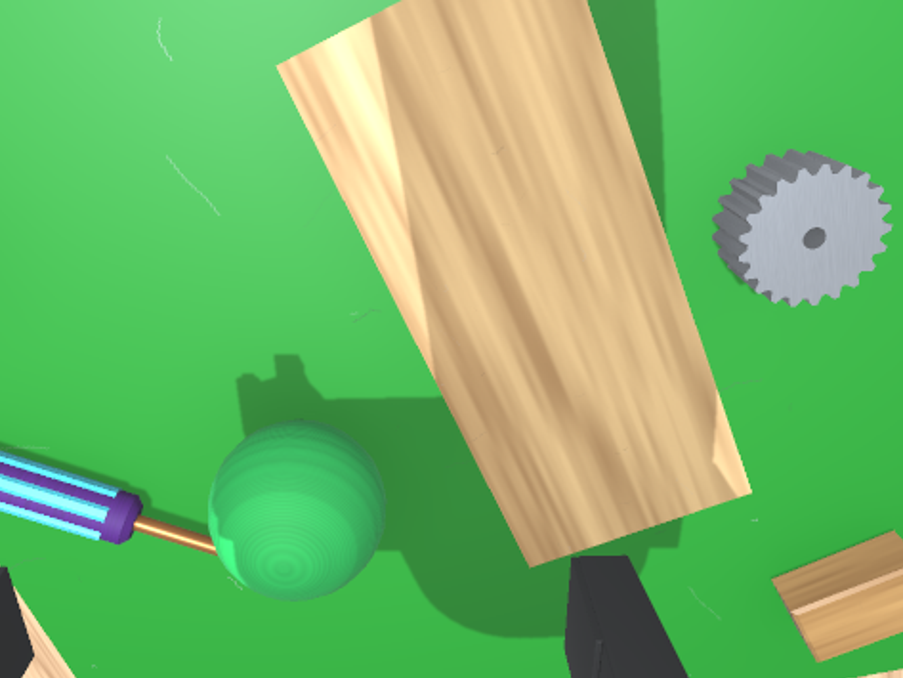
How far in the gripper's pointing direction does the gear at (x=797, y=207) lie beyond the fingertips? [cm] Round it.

Looks like 14 centimeters.

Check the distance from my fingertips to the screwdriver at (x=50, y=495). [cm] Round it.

It's 20 centimeters.

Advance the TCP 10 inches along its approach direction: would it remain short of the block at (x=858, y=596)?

no

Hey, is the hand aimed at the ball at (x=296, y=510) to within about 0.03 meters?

no

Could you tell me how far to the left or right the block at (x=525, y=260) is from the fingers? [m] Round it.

I'd say 0.04 meters right.

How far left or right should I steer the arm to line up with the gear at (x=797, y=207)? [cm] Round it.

13 centimeters right, roughly.

